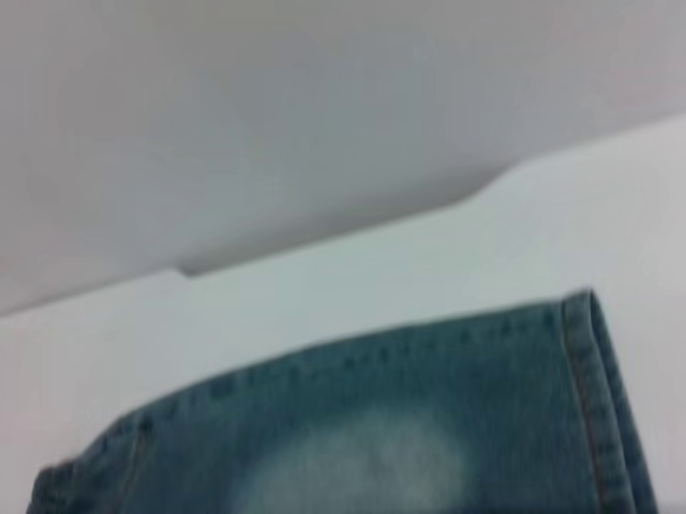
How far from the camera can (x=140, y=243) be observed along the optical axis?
0.682 m

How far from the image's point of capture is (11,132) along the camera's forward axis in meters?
0.553

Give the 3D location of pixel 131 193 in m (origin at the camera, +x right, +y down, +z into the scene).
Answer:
(-0.204, -0.061, 0.608)

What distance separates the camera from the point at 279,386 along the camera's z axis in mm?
502

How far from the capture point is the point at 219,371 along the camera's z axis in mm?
561

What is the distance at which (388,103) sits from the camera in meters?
0.460

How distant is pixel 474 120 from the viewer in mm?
462

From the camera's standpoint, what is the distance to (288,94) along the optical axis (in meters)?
0.471

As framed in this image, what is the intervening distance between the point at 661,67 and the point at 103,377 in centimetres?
56.4

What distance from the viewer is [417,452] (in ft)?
1.313

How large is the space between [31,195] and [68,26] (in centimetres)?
23.6

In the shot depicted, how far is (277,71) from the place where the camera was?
0.453 meters

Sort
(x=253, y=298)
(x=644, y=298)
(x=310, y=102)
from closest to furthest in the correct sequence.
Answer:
(x=644, y=298) → (x=310, y=102) → (x=253, y=298)

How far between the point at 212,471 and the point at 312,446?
0.089 meters

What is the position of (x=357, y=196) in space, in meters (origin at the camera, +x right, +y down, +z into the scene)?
(0.006, -0.055, 0.565)

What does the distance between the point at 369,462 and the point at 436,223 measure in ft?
0.636

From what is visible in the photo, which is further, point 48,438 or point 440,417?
point 48,438

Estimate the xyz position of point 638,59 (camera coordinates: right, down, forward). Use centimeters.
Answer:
(17.6, -12.2, 40.0)

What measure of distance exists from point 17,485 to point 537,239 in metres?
0.539

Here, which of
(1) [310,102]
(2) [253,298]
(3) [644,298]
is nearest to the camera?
(3) [644,298]

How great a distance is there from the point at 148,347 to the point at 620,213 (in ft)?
1.488

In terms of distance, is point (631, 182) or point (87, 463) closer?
point (631, 182)
